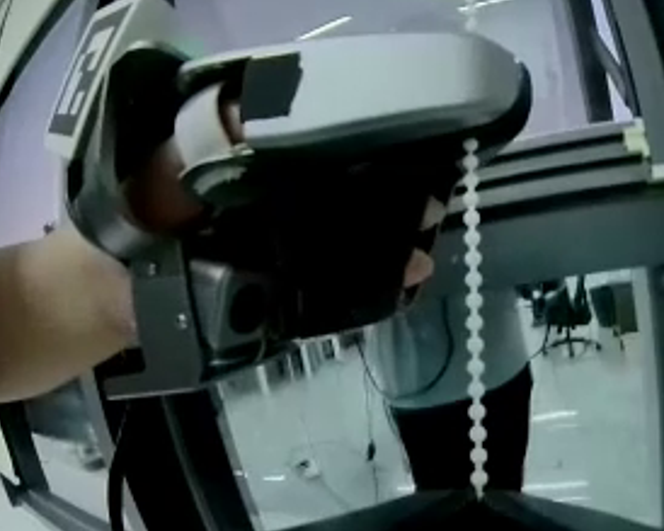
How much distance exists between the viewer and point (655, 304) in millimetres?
328

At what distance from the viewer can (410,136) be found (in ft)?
0.31

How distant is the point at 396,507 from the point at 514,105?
0.355ft

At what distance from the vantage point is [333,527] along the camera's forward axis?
6.8 centimetres

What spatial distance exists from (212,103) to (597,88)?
526 millimetres

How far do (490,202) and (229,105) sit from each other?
24.7cm

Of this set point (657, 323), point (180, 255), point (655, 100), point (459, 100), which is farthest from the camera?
point (657, 323)

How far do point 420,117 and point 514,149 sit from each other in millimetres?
254

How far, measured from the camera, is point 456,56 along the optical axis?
81 mm

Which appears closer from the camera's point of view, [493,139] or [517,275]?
[493,139]

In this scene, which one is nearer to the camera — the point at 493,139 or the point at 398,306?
the point at 493,139

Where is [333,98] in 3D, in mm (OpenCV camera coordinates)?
(-1, -41, 92)

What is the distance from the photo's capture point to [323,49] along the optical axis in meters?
0.09

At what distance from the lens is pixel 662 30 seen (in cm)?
20.5

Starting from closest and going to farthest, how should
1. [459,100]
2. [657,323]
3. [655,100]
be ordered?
[459,100], [655,100], [657,323]

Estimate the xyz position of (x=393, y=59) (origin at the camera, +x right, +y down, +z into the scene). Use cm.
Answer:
(1.2, -5.1, 8.6)

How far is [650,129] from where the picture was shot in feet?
0.71

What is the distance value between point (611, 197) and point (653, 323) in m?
0.23

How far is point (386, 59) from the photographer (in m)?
0.09

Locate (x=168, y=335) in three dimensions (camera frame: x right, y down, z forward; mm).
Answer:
(-57, 22, 130)

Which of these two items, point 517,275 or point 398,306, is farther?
point 517,275

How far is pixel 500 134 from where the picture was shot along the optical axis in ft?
0.30

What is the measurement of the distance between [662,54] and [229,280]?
36.9 cm
